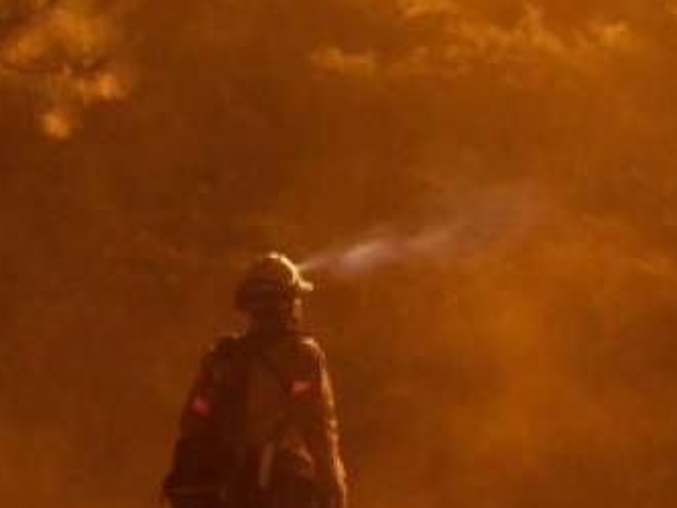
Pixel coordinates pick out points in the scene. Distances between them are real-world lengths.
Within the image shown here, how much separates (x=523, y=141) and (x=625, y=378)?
342 centimetres

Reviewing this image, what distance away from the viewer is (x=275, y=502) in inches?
433

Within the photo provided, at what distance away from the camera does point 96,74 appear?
1857 cm

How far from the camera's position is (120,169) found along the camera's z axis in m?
25.4

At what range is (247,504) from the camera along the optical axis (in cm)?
1107

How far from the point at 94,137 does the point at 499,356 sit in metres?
6.08

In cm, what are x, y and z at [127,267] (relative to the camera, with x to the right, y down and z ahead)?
(-199, 13, 2416)

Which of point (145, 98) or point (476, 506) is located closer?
point (476, 506)

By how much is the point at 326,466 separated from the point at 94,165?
14896 mm

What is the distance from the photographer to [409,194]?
23.6 m

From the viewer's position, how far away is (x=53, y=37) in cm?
1833

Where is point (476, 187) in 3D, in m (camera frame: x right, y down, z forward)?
(1.27, -0.61, 23.32)

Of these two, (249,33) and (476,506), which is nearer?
(476,506)

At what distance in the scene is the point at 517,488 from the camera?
20613 mm

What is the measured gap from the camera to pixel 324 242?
2330 cm

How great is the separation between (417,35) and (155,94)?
2767 mm

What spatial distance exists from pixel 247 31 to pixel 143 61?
1.20 meters

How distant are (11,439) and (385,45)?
5.59 m

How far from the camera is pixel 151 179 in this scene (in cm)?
2517

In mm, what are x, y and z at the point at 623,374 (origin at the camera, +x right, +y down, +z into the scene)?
(2387, 1014, 21186)

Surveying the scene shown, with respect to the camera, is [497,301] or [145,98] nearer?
[497,301]
